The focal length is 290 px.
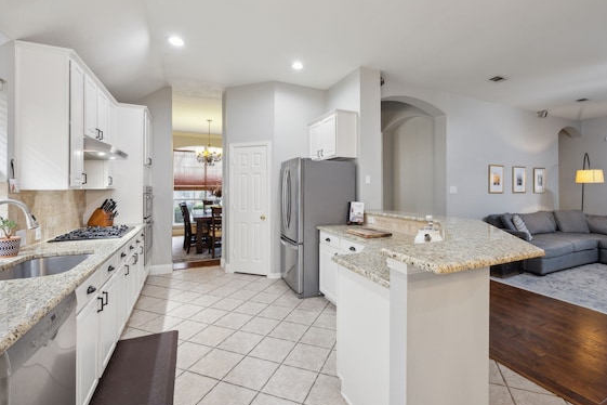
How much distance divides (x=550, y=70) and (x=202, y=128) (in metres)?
7.46

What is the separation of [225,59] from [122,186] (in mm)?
2035

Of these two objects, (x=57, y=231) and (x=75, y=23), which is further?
(x=57, y=231)

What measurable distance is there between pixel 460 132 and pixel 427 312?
14.9 feet

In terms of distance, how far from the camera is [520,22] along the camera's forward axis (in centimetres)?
266

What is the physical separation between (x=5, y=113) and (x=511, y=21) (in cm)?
422

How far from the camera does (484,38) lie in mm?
2969

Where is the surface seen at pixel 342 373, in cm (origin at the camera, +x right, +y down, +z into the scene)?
(25, 107, 185)

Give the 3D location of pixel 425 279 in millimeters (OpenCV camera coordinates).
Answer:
(527, 330, 1230)

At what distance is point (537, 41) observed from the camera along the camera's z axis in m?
3.00

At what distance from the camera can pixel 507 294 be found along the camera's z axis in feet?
11.6

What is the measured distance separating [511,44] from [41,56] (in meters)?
4.39

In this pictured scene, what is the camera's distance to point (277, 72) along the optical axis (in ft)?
13.1

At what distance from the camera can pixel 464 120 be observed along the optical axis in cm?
489

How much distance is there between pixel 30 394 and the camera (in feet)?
3.78

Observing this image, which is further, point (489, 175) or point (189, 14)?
point (489, 175)

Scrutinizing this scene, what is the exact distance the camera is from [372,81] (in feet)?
12.5

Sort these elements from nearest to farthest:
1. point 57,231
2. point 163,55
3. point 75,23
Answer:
point 75,23
point 57,231
point 163,55

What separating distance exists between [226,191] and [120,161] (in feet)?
4.93

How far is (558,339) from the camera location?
2463mm

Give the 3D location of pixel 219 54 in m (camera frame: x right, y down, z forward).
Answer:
(-1.01, -1.80, 3.53)

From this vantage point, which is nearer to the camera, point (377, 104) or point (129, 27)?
point (129, 27)

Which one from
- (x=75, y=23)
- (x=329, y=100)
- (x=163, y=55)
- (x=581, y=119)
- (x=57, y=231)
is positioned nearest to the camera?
(x=75, y=23)
